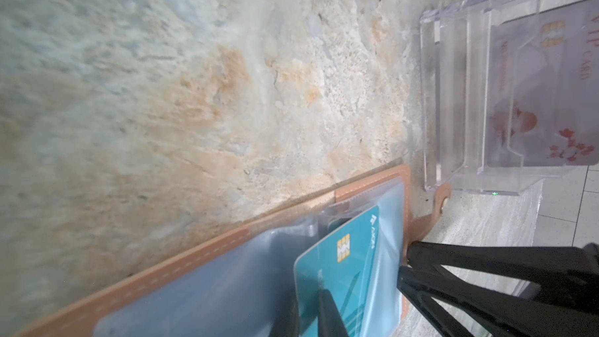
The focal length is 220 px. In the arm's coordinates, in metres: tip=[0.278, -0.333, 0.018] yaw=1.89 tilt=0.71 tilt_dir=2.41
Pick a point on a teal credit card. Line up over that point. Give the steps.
Teal credit card: pixel (333, 267)
Where the gripper would land: (307, 296)
Gap right in the picture ≈ 0.016 m
Gap up in the picture ≈ 0.006 m
Picture right, in the arm's axes = (cos(yaw), sin(yaw)) = (cos(1.89), sin(1.89)) = (-0.314, 0.949)
Picture up, in the arm's axes = (-sin(yaw), cos(yaw)) = (-0.949, -0.314)
Move = gap right × picture right + gap up × picture up = 0.016 × (-0.314, 0.949) + 0.006 × (-0.949, -0.314) = (-0.011, 0.013) m
Target = tip + move = (0.278, -0.333) + (-0.011, 0.013) = (0.267, -0.320) m
Distance to move = √((-0.011)² + 0.013²) = 0.017 m
Lined up before moving (within 0.02 m)? 0.017 < 0.02, so yes
